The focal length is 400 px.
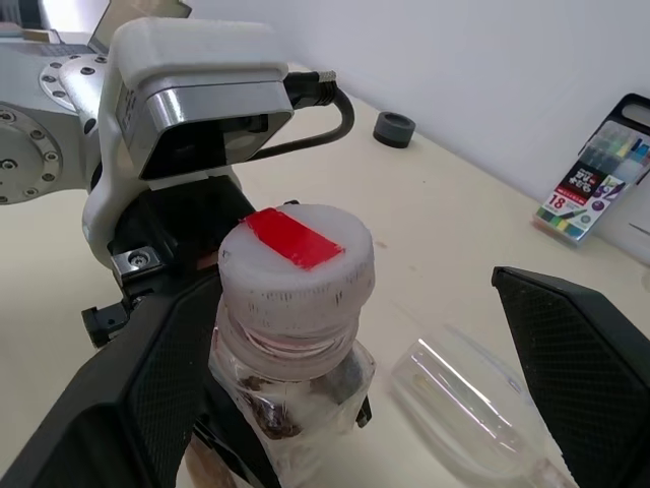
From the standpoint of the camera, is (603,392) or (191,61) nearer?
(603,392)

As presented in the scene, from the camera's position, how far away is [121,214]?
0.155 meters

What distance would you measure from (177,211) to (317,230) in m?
0.062

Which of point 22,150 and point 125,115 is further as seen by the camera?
point 22,150

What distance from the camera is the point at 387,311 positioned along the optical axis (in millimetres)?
329

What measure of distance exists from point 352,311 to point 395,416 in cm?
18.8

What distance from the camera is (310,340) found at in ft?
0.329

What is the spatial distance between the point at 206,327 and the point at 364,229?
0.050 meters

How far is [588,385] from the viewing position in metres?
0.068

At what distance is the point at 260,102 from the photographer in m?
0.110

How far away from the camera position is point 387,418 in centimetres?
25.6

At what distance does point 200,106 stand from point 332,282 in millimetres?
55

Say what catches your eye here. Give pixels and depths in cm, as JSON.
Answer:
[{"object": "white cap", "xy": [297, 264], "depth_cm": 9.6}]

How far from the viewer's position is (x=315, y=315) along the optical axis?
9.5 centimetres

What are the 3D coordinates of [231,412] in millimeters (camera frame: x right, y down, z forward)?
(-26, 50, 118)

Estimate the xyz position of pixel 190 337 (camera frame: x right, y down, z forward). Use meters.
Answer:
(-0.025, 0.018, 0.078)

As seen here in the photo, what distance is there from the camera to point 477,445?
0.847 feet

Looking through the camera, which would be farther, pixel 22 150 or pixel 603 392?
pixel 22 150
